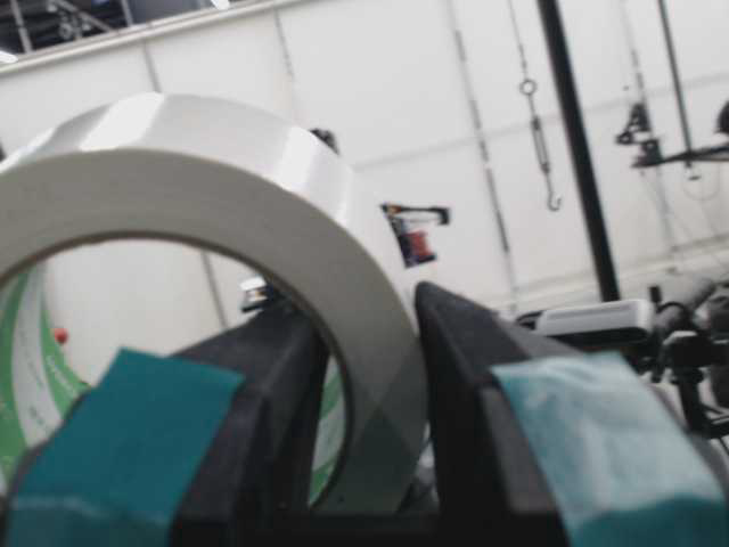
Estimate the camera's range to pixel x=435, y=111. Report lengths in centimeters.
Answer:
It's roughly 194 cm from the lens.
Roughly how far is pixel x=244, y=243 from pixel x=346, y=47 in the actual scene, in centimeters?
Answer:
About 193 cm apart.
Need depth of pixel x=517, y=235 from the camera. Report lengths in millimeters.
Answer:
Pixel x=517, y=235 sits about 1982 mm away.
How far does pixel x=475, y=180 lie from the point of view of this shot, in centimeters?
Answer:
Approximately 197 cm.
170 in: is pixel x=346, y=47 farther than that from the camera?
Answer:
no
